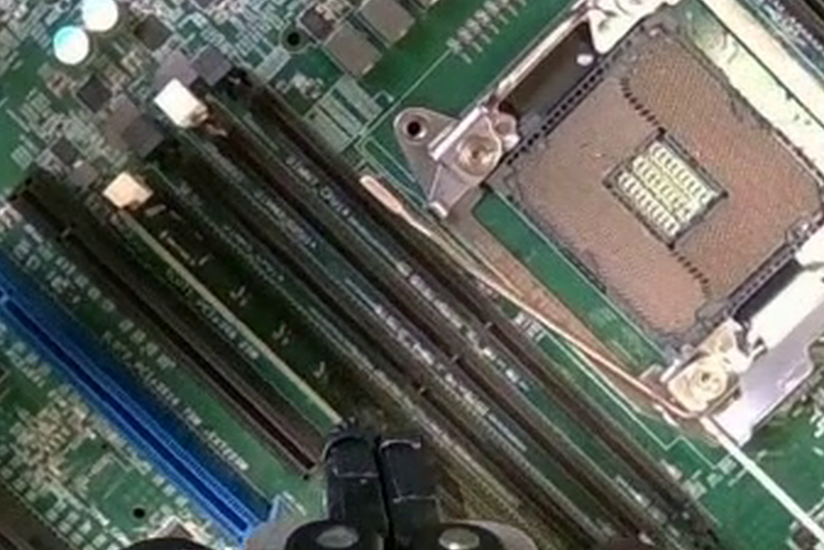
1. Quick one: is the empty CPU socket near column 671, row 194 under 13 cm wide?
yep
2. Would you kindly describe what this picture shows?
The picture shows a close-up of a green computer motherboard with an empty processor socket, several long slots including a blue one, and the dark tips of a gripper at the bottom edge.
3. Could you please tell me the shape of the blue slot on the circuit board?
The blue slot is a long, narrow, straight rectangle.
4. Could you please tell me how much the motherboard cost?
I'm sorry, but I can't tell the motherboard's price from a photo.
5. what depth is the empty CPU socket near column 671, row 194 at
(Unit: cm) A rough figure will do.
~21 cm
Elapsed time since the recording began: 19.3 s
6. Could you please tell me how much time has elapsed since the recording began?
The elapsed time since the recording began is 19.3 seconds.
